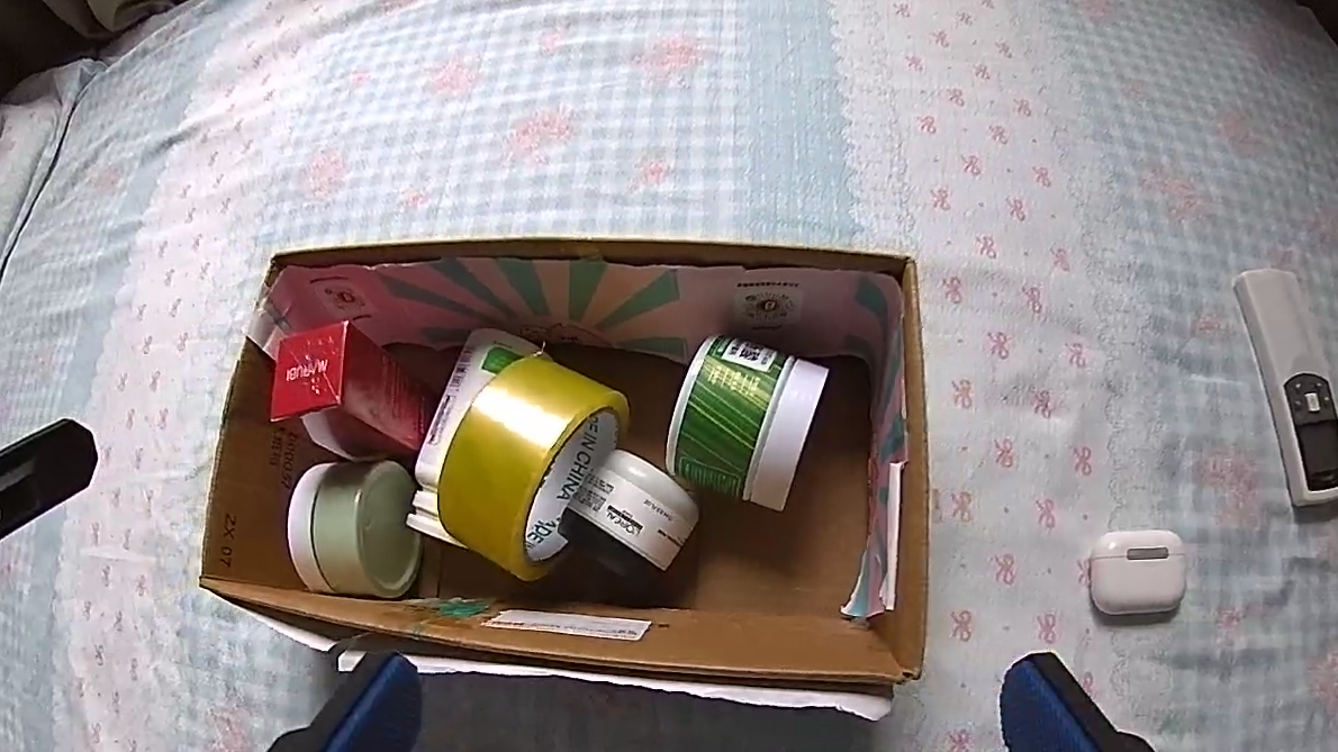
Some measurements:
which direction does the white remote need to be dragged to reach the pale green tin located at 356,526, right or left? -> left
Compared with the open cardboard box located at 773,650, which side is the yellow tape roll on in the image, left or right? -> left
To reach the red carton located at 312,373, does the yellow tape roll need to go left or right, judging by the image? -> left
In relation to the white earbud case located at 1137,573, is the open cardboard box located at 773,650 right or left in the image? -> left
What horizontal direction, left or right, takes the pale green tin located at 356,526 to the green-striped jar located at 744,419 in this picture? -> right
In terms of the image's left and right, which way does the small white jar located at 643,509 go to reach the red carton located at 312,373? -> left
